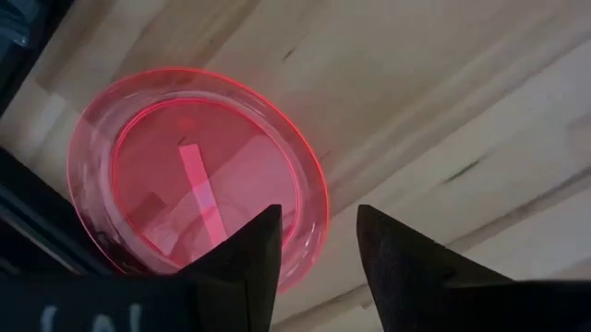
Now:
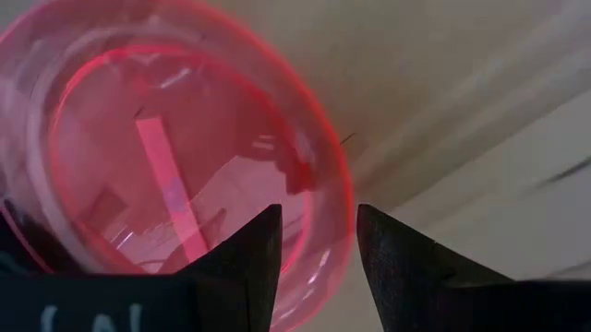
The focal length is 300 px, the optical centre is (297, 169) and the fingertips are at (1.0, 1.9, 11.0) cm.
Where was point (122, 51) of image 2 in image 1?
[169, 102]
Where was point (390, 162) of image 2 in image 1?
[356, 167]
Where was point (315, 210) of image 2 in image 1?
[305, 201]
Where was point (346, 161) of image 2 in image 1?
[324, 172]
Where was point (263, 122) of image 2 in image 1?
[271, 148]
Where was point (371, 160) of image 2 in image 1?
[342, 168]
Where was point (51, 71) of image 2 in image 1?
[120, 117]
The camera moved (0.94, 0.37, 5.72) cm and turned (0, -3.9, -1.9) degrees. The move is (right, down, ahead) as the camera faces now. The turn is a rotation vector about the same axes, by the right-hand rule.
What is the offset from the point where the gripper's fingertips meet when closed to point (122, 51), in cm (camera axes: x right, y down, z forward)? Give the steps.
Same point in image 1: (169, 102)
Lens distortion: small
Corrected for the turn = (169, 102) rotated by (0, 3.9, 1.9) degrees = (195, 100)
Disparity in x = 195 − 122 = 73 px
Pixels from centre = 195 − 297 = -102 px
Depth = (focal length × move right − pixels from centre × move ahead) ÷ disparity = (300 × 0.94 − (-102) × 5.72) ÷ 73 = (282 − (-583.44)) ÷ 73 = 865.44 ÷ 73 = 11.9 cm
Right of the camera = (x − centre x) × depth ÷ focal length = (122 − 297) × 11.9 ÷ 300 = -6.9 cm
Down from the camera = (y − centre y) × depth ÷ focal length = (51 − 169) × 11.9 ÷ 300 = -4.7 cm
Offset = (right, down, depth) − fingertips = (-6.9, -4.7, 11.9) − (1.0, 1.9, 11.0) = (-7.9, -6.6, 0.9) cm
Is that point where the fingertips would close? no
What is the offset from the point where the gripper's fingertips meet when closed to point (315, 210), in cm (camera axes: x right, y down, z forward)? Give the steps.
Same point in image 1: (305, 201)
Lens distortion: small
Corrected for the turn = (305, 201) rotated by (0, 3.9, 1.9) degrees = (324, 202)
Disparity in x = 324 − 315 = 9 px, too small to triangulate
Depth by eye ≈ 12.0 cm
Right of the camera = (x − centre x) × depth ÷ focal length = (315 − 297) × 12.0 ÷ 300 = 0.7 cm
Down from the camera = (y − centre y) × depth ÷ focal length = (210 − 169) × 12.0 ÷ 300 = 1.6 cm
Offset = (right, down, depth) − fingertips = (0.7, 1.6, 12.0) − (1.0, 1.9, 11.0) = (-0.3, -0.3, 1.0) cm
Is that point where the fingertips would close? maybe
